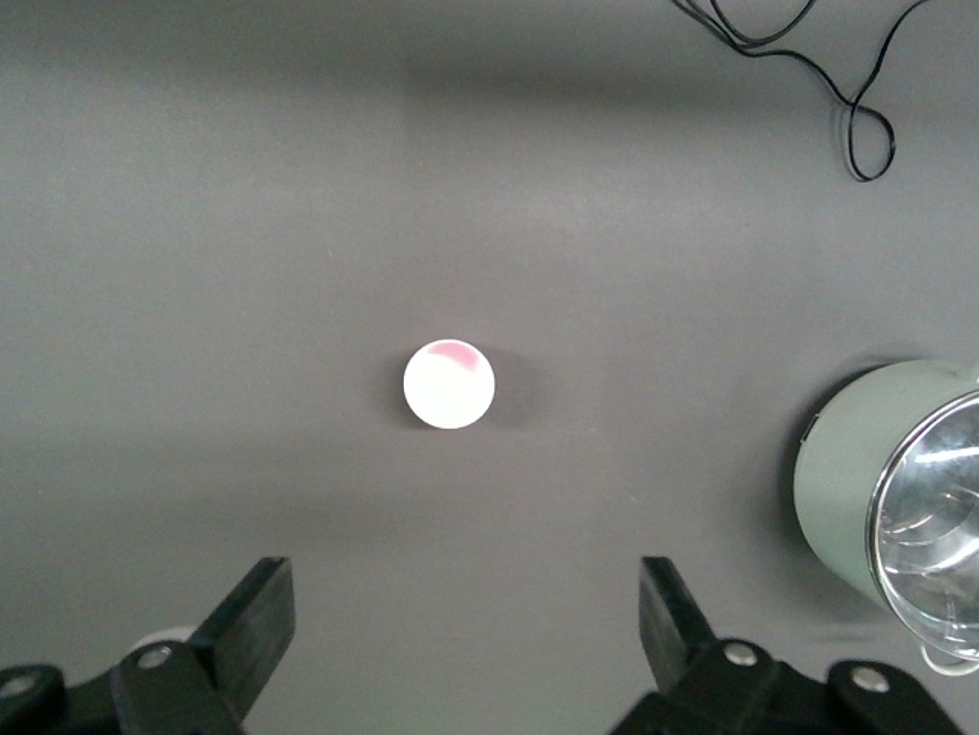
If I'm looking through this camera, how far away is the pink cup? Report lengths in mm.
514
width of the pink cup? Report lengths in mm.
79
